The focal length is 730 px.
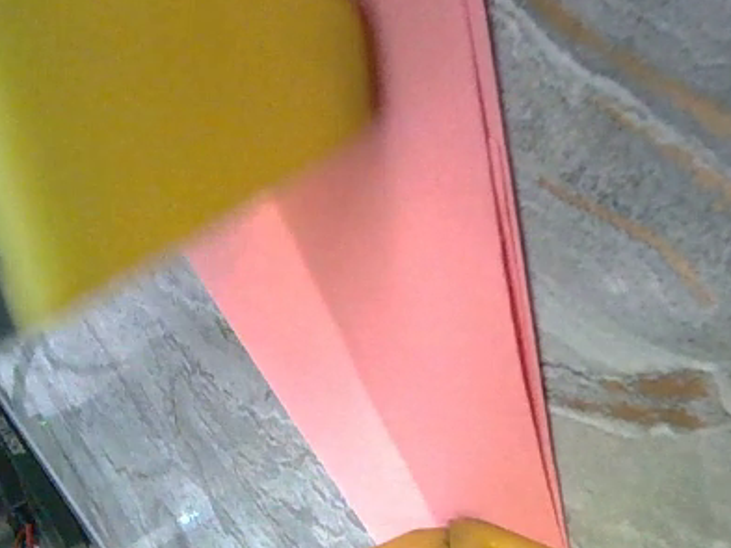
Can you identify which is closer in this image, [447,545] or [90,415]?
[447,545]

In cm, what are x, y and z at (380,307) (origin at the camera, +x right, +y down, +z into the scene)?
(0.2, 0.4, 9.2)

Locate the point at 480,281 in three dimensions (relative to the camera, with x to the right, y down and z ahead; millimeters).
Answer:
(12, 1, 75)

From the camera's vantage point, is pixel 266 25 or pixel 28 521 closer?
pixel 266 25

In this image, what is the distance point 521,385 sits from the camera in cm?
7.5

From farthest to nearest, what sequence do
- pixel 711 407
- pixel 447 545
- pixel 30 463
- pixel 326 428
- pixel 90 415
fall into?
pixel 30 463, pixel 90 415, pixel 326 428, pixel 447 545, pixel 711 407

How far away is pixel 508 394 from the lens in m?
0.08

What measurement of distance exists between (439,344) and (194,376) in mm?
86

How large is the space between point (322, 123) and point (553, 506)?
0.155 feet

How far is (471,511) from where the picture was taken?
9.0 centimetres

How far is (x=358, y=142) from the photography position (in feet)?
0.27

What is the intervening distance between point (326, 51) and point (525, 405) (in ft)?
0.14

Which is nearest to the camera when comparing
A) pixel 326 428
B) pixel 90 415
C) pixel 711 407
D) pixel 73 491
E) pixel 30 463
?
pixel 711 407

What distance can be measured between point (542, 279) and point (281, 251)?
0.05 meters

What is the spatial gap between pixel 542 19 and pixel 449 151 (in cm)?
1.7

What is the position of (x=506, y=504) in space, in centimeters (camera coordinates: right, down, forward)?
(1.7, 2.7, 8.3)

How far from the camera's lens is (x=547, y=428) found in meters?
0.07

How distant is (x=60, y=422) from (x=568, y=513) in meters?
0.27

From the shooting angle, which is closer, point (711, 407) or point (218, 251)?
point (711, 407)

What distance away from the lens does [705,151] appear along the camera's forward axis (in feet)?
0.17

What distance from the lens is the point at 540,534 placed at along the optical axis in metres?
0.08

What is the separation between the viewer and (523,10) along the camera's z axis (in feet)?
0.20

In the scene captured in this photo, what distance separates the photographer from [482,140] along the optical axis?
6.8cm
